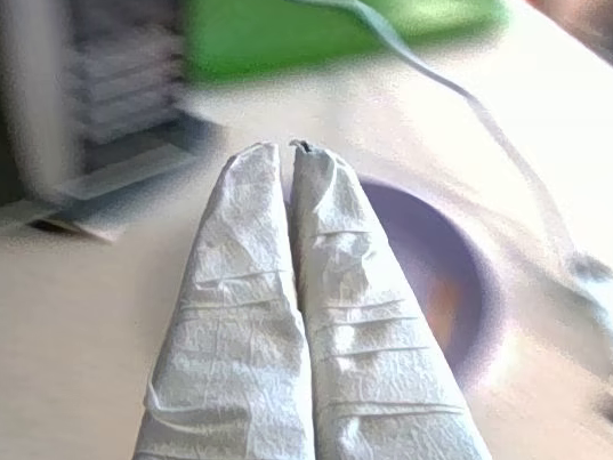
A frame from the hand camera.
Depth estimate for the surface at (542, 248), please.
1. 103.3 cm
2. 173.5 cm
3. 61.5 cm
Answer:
3
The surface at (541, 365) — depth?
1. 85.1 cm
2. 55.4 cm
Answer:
2
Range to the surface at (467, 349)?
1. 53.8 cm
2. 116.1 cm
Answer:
1
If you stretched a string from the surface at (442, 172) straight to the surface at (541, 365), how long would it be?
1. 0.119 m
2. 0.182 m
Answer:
2
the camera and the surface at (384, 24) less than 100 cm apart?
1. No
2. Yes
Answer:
2
